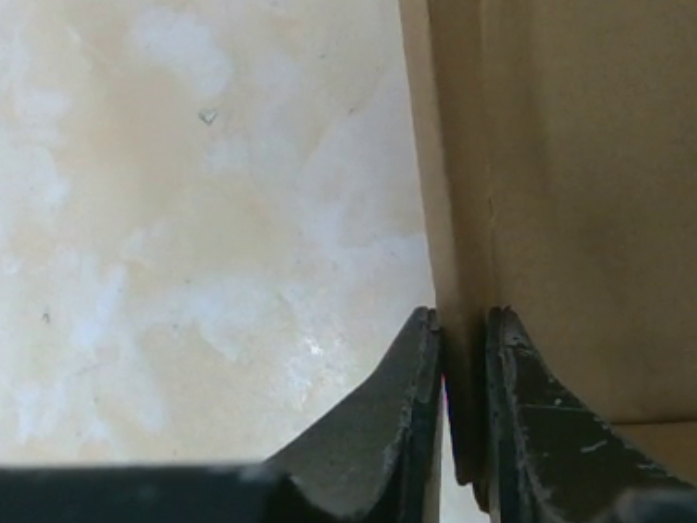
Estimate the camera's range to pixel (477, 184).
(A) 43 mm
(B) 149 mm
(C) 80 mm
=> (B) 149 mm
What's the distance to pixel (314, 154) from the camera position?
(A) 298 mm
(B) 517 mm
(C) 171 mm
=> (C) 171 mm
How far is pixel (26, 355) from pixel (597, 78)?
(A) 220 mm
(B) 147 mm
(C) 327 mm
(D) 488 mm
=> (B) 147 mm
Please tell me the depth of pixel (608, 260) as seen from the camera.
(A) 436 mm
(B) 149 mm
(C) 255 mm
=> (B) 149 mm
